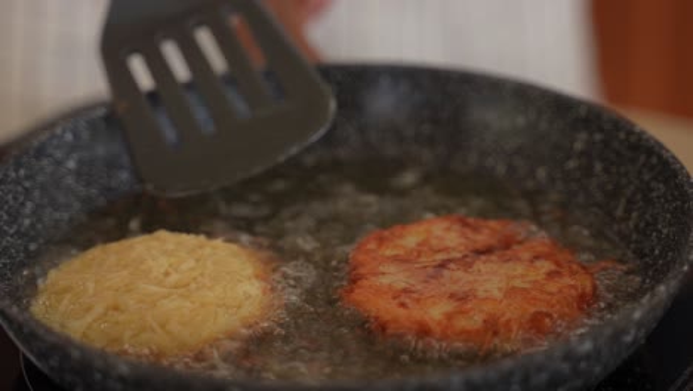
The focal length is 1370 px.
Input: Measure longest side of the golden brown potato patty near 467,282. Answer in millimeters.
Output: I make the golden brown potato patty near 467,282 about 92mm.
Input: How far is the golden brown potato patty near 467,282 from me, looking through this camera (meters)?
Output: Close to 0.514m.
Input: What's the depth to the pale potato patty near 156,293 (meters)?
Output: It's roughly 0.505m from the lens.
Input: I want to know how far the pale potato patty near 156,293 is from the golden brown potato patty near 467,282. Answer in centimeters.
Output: Around 11.6cm, point to point.
